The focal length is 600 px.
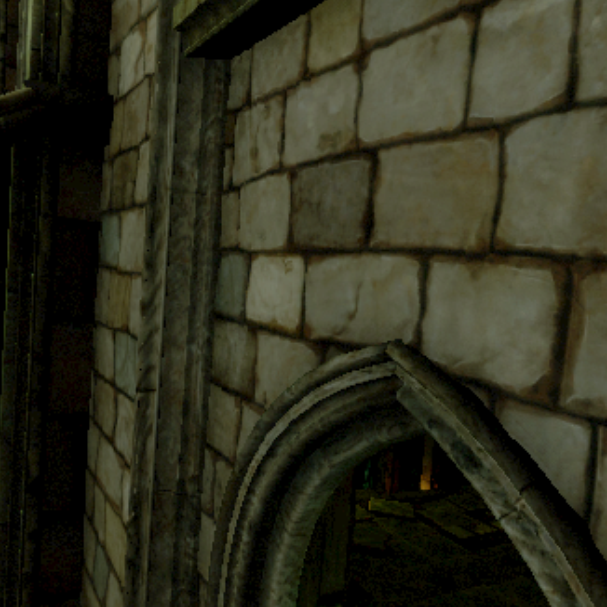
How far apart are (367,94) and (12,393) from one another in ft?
10.4

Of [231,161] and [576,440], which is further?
[231,161]

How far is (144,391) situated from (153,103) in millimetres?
1531

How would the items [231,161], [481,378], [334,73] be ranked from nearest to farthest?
[481,378] → [334,73] → [231,161]

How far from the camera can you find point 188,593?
10.6 ft

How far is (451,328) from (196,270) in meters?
1.71

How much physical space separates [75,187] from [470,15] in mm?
2992

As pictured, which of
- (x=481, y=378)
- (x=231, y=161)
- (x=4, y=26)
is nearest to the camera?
(x=481, y=378)

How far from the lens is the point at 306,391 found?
2.32 meters

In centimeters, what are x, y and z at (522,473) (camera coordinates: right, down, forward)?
(51, 40, 149)

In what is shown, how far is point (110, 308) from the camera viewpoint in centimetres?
371

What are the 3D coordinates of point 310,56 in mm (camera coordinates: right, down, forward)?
(15, -997, 2400)

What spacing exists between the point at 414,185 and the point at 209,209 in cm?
146

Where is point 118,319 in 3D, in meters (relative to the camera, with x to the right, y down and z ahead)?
(-1.15, 0.09, 3.55)

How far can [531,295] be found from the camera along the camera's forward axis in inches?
60.4

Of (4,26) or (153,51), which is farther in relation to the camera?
(4,26)

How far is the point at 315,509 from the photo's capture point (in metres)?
2.70

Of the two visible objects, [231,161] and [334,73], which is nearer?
[334,73]

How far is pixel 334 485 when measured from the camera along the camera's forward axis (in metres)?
2.62

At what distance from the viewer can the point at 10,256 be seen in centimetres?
384

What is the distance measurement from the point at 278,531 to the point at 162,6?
8.79ft

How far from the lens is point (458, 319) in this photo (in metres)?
1.73

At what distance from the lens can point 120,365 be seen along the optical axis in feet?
11.5
